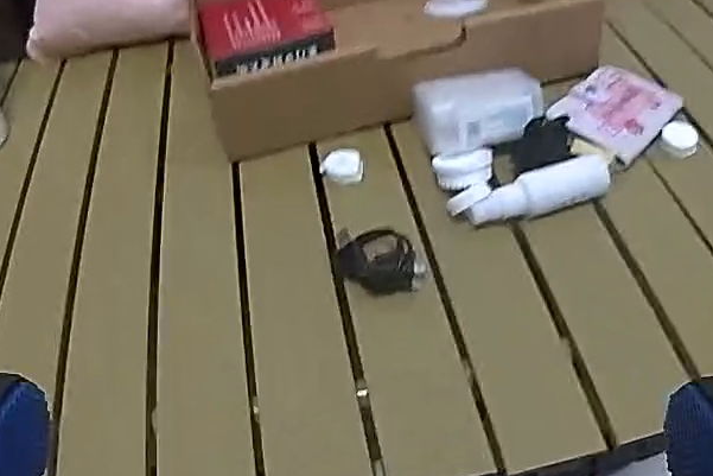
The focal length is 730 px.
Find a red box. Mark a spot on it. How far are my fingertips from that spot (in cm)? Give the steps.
Where the fingertips would meet: at (351, 362), depth: about 13.1 cm
Red box: at (271, 26), depth: about 61.3 cm
Ahead = object depth - fingertip depth = 61.3 - 13.1 = 48.2 cm
Right of the fingertips: about -6.9 cm
Down from the fingertips: about -15.8 cm
Distance = sqrt(ahead^2 + right^2 + down^2) = sqrt(48.2^2 + (-6.9)^2 + (-15.8)^2) = 51.2 cm
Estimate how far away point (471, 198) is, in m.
0.450
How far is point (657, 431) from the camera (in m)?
0.331
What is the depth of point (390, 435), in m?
0.349
